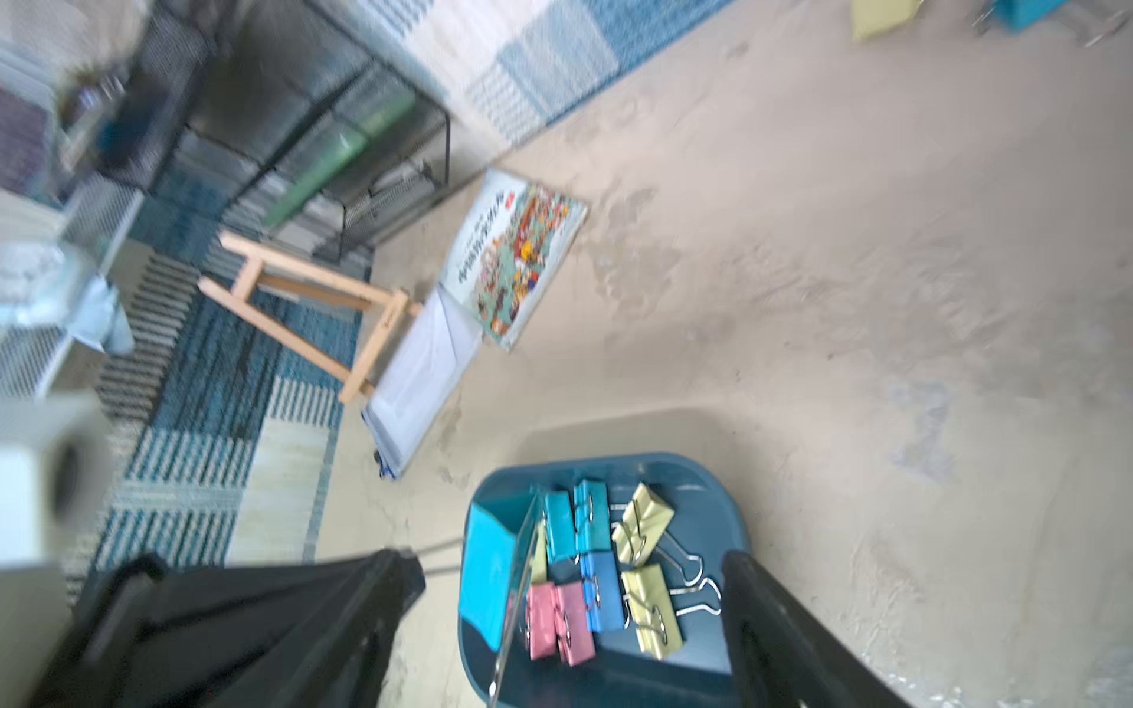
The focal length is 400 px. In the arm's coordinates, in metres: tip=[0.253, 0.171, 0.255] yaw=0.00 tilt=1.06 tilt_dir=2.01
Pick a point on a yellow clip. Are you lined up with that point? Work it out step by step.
Yellow clip: at (647, 514)
Spot straight below the gripper: (781, 563)
Gap right in the picture ≈ -0.085 m
Gap up in the picture ≈ 0.031 m
Picture right, in the arm's axes = (cos(yaw), sin(yaw)) = (cos(0.00), sin(0.00)) = (1.000, 0.000)
Picture up, in the arm's axes = (-sin(yaw), cos(yaw)) = (0.000, 1.000)
Move = gap right × picture right + gap up × picture up = -0.085 × (1.000, 0.000) + 0.031 × (0.000, 1.000) = (-0.085, 0.031) m
Goal = tip + move = (0.253, 0.171) + (-0.085, 0.031) = (0.168, 0.202) m
Distance to move = √((-0.085)² + 0.031²) = 0.090 m
Lined up (within 0.02 m)? 0.090 ≥ 0.02, so no
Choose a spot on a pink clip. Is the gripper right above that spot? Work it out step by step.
Pink clip: at (576, 640)
Spot straight below the gripper: (781, 563)
Gap right in the picture ≈ -0.161 m
Gap up in the picture ≈ -0.055 m
Picture right, in the arm's axes = (cos(yaw), sin(yaw)) = (cos(0.00), sin(0.00)) = (1.000, 0.000)
Picture up, in the arm's axes = (-sin(yaw), cos(yaw)) = (0.000, 1.000)
Move = gap right × picture right + gap up × picture up = -0.161 × (1.000, 0.000) + (-0.055) × (0.000, 1.000) = (-0.161, -0.055) m
Goal = tip + move = (0.253, 0.171) + (-0.161, -0.055) = (0.092, 0.116) m
Distance to move = √((-0.161)² + (-0.055)²) = 0.170 m
Lined up (within 0.02 m)? 0.170 ≥ 0.02, so no
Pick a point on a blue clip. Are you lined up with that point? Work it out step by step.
Blue clip: at (599, 566)
Spot straight below the gripper: (781, 563)
Gap right in the picture ≈ -0.133 m
Gap up in the picture ≈ -0.004 m
Picture right, in the arm's axes = (cos(yaw), sin(yaw)) = (cos(0.00), sin(0.00)) = (1.000, 0.000)
Picture up, in the arm's axes = (-sin(yaw), cos(yaw)) = (0.000, 1.000)
Move = gap right × picture right + gap up × picture up = -0.133 × (1.000, 0.000) + (-0.004) × (0.000, 1.000) = (-0.133, -0.004) m
Goal = tip + move = (0.253, 0.171) + (-0.133, -0.004) = (0.120, 0.167) m
Distance to move = √((-0.133)² + (-0.004)²) = 0.133 m
Lined up (within 0.02 m)? 0.133 ≥ 0.02, so no
